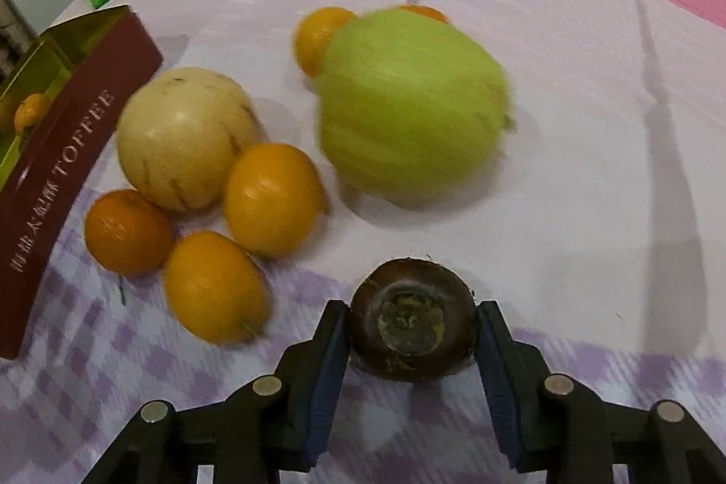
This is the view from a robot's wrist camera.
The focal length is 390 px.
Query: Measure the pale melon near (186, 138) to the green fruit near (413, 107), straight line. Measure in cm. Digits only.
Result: 8.2
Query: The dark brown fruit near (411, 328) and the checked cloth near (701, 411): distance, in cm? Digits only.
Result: 10.4
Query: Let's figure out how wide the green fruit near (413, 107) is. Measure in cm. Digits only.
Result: 5.9
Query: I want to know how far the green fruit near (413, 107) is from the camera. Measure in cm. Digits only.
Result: 10.0
